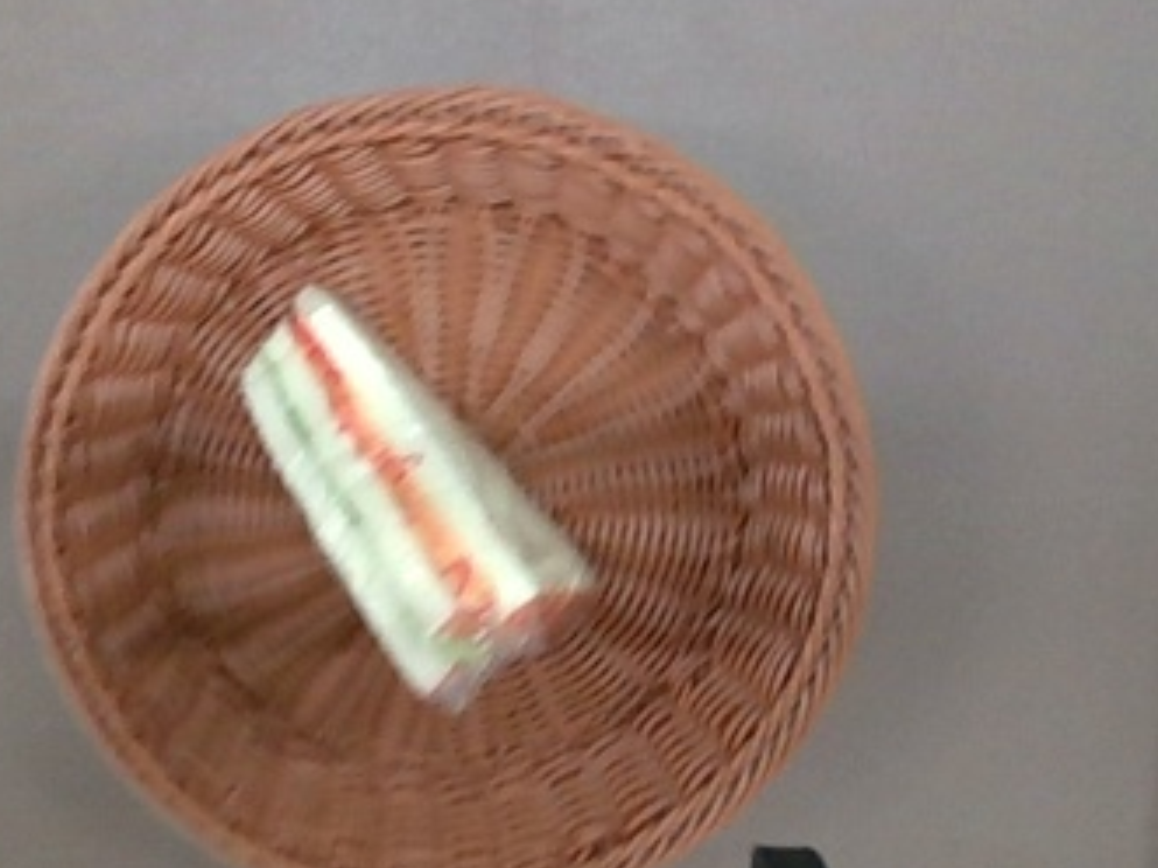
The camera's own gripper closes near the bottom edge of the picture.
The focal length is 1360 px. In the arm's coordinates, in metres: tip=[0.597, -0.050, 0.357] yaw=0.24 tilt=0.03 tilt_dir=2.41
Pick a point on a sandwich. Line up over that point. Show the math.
Sandwich: at (400, 502)
Spot straight below the gripper: (430, 486)
Offset right in the picture ≈ -0.009 m
Offset up in the picture ≈ -0.005 m
Picture right, in the arm's axes = (cos(yaw), sin(yaw)) = (cos(0.24), sin(0.24)) = (0.971, 0.238)
Picture up, in the arm's axes = (-sin(yaw), cos(yaw)) = (-0.238, 0.971)
Move = offset right * picture right + offset up * picture up = -0.009 * (0.971, 0.238) + (-0.005) * (-0.238, 0.971) = (-0.008, -0.007) m
Goal = tip + move = (0.597, -0.050) + (-0.008, -0.007) = (0.589, -0.057) m
Distance to move = sqrt((-0.008)^2 + (-0.007)^2) = 0.011 m
Lined up to begin with (within 0.02 m)? 0.011 < 0.02, so yes
